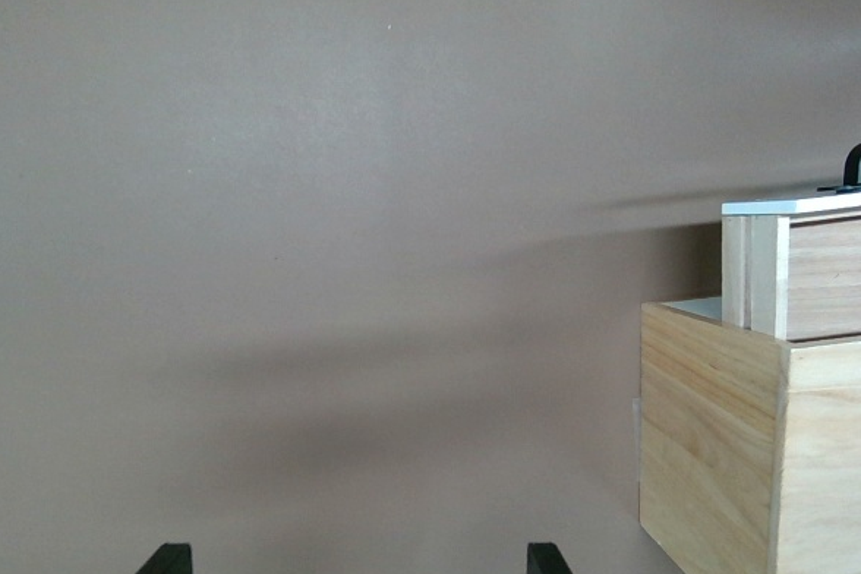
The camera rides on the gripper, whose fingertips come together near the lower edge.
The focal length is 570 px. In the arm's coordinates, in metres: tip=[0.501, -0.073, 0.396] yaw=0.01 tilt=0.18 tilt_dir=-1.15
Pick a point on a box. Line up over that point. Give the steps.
Box: at (751, 413)
Where the gripper would land: (355, 301)
Gap right in the image ≈ 0.301 m
Gap up in the image ≈ -0.068 m
Image right, in the arm's axes = (cos(yaw), sin(yaw)) = (cos(0.01), sin(0.01)) = (1.000, 0.010)
Image up, in the arm's axes = (-sin(yaw), cos(yaw)) = (-0.010, 1.000)
Move = gap right × image right + gap up × image up = 0.301 × (1.000, 0.010) + (-0.068) × (-0.010, 1.000) = (0.302, -0.065) m
Goal = tip + move = (0.501, -0.073) + (0.302, -0.065) = (0.803, -0.138) m
Distance to move = √(0.302² + (-0.065)²) = 0.309 m
Lined up before the move (within 0.02 m)? 0.309 ≥ 0.02, so no
